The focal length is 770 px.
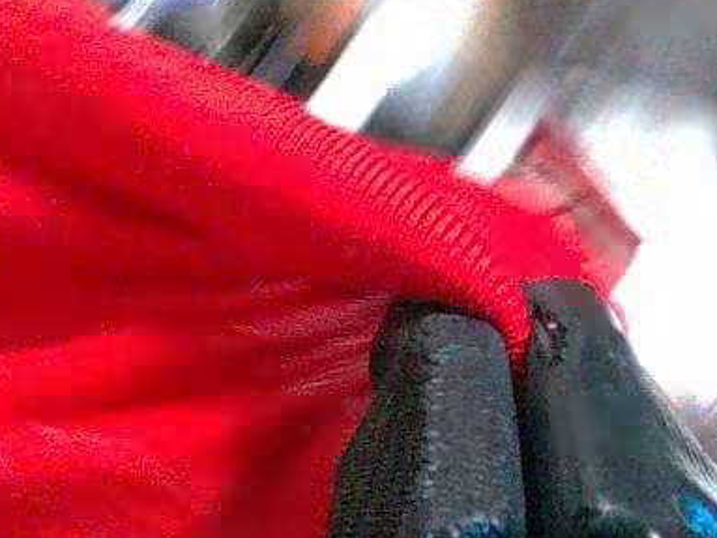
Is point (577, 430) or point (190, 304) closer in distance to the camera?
point (577, 430)

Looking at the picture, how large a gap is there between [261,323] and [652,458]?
0.189 feet

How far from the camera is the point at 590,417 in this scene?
2.46 inches

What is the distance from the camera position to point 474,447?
61 millimetres

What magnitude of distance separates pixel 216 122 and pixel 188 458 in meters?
0.047

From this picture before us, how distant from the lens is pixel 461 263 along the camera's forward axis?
2.97 inches

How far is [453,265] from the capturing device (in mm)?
75

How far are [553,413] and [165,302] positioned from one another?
0.197ft

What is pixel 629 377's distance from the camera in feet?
0.219

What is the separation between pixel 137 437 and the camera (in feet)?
0.344

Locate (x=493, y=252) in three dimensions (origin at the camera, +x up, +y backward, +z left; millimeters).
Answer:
(2, -79, -14)

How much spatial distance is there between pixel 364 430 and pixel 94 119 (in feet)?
0.169

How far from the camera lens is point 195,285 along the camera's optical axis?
0.103m

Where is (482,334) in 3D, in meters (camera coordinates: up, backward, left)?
(-0.006, -0.072, -0.012)

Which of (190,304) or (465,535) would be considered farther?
(190,304)

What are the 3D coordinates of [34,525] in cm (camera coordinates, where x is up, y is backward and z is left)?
(-3.2, -10.1, 4.1)

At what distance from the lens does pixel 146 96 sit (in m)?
0.087

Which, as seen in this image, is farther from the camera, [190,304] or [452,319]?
[190,304]

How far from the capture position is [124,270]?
0.344 ft

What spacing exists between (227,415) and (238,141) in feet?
0.138
